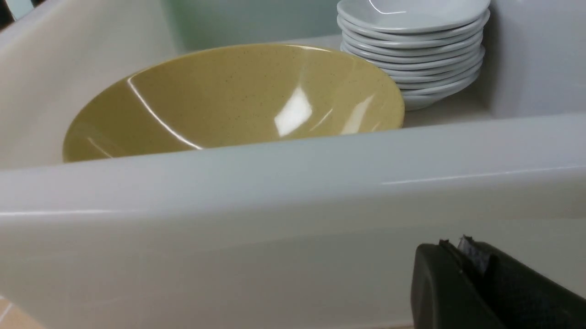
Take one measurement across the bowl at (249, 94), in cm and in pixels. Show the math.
Actual span ≈ 21.6 cm
Opposite edges: (80, 111), (391, 79)
Apparent span = √((391 - 80)² + (111 - 79)²) = 313 px
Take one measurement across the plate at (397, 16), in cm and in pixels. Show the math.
Actual span ≈ 11.9 cm
Opposite edges: (342, 16), (479, 16)
Apparent span = 479 - 342 = 137 px
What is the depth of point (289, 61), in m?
0.37
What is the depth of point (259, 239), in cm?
14.3
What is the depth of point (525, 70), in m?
0.35
